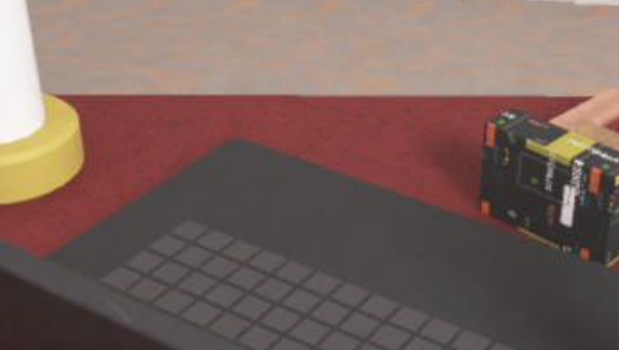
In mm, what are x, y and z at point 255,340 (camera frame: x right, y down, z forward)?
(-27, 86, 586)

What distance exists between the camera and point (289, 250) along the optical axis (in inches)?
25.82

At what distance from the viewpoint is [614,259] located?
658mm

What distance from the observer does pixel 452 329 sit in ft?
1.93

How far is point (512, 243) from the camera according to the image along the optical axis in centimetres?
65.6

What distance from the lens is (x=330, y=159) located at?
2.527ft

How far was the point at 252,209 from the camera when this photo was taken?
69.4 centimetres

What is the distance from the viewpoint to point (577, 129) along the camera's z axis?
0.76 metres

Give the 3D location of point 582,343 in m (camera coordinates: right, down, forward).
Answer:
(0.143, 0.089, 0.576)

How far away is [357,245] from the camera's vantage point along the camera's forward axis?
2.161 ft

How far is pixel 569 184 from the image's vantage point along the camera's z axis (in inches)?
25.42
